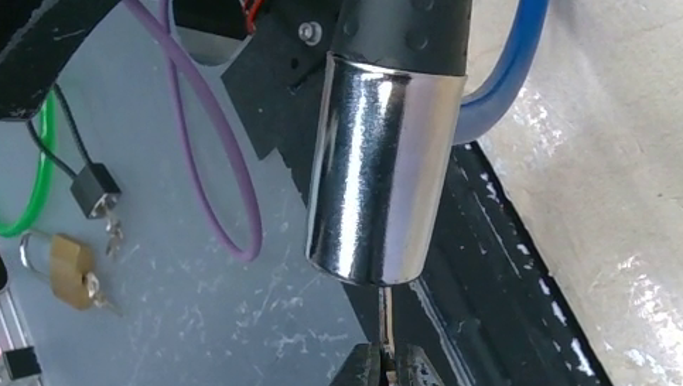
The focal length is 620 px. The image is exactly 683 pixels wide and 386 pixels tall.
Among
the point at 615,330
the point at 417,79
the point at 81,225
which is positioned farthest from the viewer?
the point at 81,225

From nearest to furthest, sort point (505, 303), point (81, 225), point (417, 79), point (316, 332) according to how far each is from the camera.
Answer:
point (417, 79)
point (505, 303)
point (316, 332)
point (81, 225)

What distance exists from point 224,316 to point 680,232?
0.297 metres

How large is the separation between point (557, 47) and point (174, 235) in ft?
0.990

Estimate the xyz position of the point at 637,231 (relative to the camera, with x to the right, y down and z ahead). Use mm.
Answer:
(128, 16, 255)

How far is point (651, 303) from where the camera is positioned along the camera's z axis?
25.2 cm

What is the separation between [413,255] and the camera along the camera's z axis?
11.1 cm

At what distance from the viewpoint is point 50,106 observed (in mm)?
552

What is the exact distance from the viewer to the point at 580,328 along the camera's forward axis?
0.893 feet

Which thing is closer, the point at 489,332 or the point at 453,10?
the point at 453,10

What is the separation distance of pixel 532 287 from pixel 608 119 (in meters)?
0.084

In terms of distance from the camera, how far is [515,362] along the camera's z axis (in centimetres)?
28.9

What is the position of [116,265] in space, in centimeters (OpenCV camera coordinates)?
(-18.1, 6.0, 51.3)

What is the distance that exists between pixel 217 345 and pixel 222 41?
8.12 inches

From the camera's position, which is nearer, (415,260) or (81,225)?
(415,260)

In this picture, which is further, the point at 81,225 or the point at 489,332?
the point at 81,225

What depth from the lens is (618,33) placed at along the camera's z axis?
0.260m

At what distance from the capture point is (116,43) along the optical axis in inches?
19.47

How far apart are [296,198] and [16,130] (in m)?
0.358

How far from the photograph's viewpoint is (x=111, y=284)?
1.706 ft

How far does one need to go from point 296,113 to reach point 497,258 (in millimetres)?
152

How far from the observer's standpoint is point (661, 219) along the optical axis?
0.817 ft

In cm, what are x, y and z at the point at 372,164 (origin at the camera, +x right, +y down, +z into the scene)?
(0.5, -0.5, 10.5)
